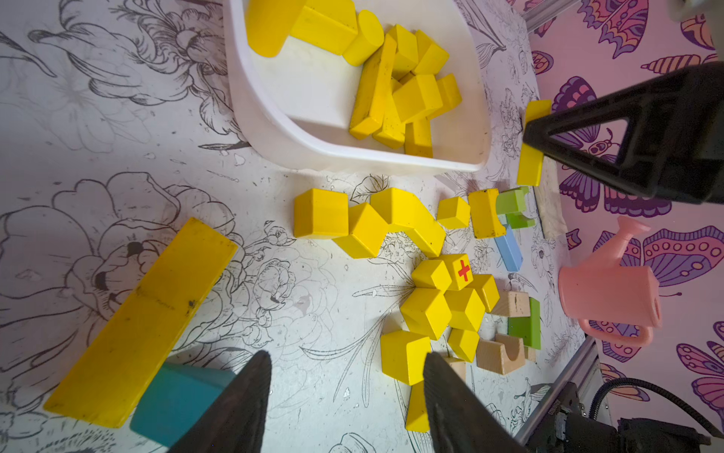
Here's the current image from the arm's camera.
Q: For the teal block located at 184,389, what's the left/right correction for the gripper? Measure in cm. No need to be exact. Digits only. Positive means right.
A: -8
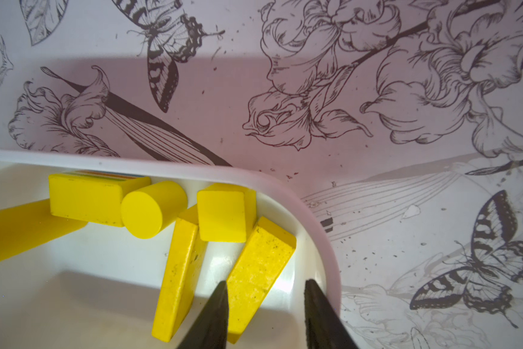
Q: For the yellow bar located at 188,246, what's the left/right correction for the gripper? Measure in cm. No need to be exact. Digits only. Use signs: + is right.
A: -5
